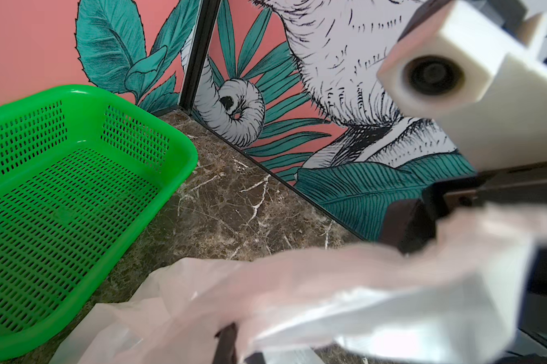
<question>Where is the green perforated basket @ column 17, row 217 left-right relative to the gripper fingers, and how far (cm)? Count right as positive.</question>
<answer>-30.2</answer>
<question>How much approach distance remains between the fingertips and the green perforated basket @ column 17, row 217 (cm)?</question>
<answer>26.2</answer>
